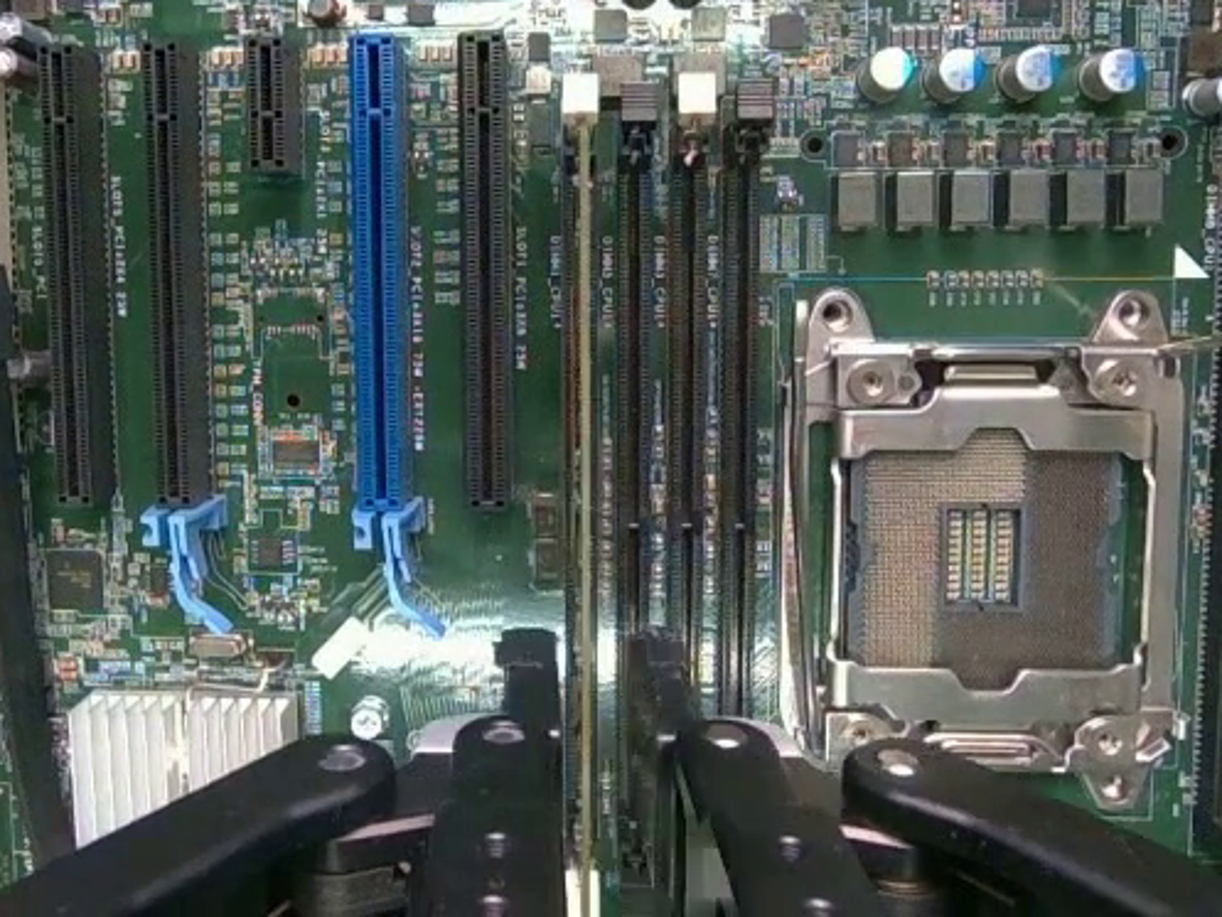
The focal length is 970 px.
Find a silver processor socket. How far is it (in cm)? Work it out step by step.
Pixel: (977, 561)
Edges: (786, 549), (1180, 552)
Apparent size = sqrt((1180 - 786)^2 + (552 - 549)^2) = 394 px
Actual size ≈ 7.6 cm
Distance from the camera = focal length * actual size / apparent size = 970 * 7.6 / 394 = 18.7 cm
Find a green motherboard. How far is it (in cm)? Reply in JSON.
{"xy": [306, 377], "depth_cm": 19.4}
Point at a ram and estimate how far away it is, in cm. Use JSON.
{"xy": [583, 475], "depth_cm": 18.7}
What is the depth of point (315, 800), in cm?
8.7
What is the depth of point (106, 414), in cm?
19.6
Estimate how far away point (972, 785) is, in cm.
9.1
